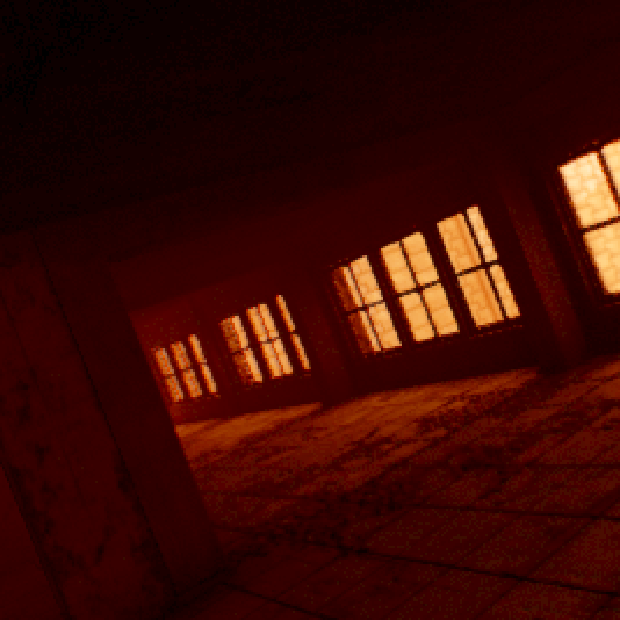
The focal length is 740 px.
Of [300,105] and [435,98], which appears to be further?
[435,98]

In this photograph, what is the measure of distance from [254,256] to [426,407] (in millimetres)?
4209

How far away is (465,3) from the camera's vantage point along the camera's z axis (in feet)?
11.8

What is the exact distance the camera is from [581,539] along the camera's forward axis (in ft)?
11.2

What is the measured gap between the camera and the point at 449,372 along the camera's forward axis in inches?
375

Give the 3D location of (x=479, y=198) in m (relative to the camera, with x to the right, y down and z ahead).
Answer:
(1.76, -1.15, 7.36)

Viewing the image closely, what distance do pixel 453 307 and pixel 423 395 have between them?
1143 millimetres

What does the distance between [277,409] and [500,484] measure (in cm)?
955

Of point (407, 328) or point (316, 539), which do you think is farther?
point (407, 328)

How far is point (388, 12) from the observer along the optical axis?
3.40m

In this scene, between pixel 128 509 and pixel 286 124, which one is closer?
pixel 286 124

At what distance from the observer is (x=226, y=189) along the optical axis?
5889 mm

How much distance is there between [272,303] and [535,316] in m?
6.88

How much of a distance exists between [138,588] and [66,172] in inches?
106

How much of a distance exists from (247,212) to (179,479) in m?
2.01

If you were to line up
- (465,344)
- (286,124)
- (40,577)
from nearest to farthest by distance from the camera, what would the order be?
(286,124) < (40,577) < (465,344)

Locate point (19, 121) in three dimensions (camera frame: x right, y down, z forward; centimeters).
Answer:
(-116, -79, 333)

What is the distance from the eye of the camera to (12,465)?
5.02 m

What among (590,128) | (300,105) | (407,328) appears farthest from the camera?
(407,328)

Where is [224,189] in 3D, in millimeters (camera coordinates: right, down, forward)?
(-606, -940, 5885)

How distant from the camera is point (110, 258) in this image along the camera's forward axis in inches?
219

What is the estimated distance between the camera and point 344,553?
4754 mm

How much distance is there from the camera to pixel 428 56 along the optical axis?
14.3ft
